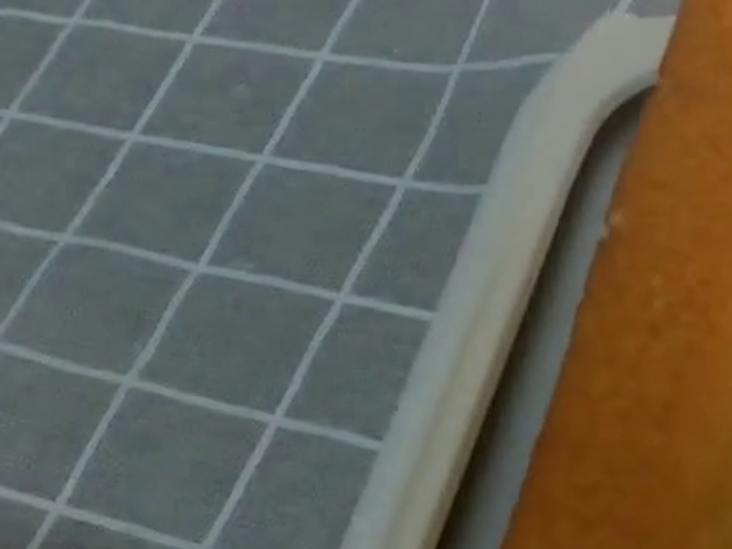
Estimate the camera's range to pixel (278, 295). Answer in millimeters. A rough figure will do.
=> 475
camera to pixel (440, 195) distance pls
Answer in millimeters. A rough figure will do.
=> 477
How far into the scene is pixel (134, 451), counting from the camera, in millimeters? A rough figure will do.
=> 459
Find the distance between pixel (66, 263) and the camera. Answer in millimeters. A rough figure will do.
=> 516
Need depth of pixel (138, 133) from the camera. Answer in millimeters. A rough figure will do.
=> 541
